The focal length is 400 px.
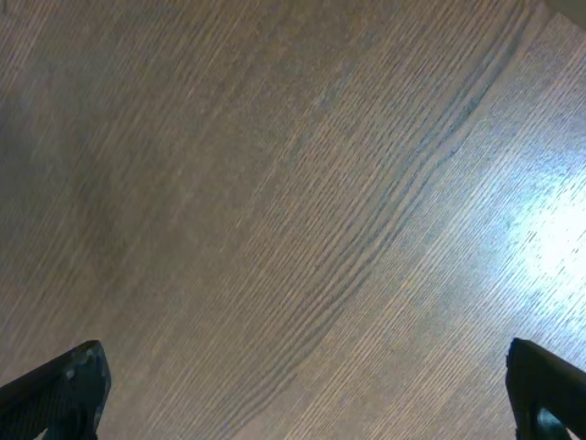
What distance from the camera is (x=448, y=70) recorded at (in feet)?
0.836

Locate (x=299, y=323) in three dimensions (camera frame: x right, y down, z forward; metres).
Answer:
(0.005, 0.073, 0.282)

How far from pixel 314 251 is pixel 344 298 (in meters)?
0.040

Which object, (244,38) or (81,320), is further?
(81,320)

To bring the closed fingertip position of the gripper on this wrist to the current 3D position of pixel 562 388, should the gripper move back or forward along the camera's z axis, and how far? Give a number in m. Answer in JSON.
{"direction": "back", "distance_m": 0.021}

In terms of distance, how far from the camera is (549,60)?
0.819ft

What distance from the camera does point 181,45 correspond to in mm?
265

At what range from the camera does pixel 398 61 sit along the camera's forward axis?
0.842ft

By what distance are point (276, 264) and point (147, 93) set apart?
0.483 ft

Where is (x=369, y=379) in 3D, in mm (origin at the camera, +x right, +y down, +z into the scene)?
(55, 115, 284)

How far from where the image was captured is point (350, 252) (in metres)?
0.273

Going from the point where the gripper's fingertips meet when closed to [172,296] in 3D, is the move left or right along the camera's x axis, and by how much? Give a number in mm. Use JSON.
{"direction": "left", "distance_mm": 87}

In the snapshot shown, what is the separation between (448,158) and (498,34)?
8.4 centimetres

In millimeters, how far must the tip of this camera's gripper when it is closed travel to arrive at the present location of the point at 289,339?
196

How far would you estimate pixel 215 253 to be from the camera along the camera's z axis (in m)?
0.280

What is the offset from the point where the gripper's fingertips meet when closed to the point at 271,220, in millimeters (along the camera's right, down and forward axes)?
(-16, -34, 180)

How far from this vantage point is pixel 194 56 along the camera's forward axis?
266 mm

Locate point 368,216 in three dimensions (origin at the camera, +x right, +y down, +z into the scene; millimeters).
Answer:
(51, -2, 270)

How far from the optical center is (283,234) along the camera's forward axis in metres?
0.275

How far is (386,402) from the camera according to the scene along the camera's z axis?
28.5 cm

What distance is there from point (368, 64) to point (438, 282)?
0.155m

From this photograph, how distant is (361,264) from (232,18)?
186 mm

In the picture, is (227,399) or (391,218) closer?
(391,218)

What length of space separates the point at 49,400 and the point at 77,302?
9.66 inches

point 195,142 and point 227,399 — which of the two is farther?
point 227,399
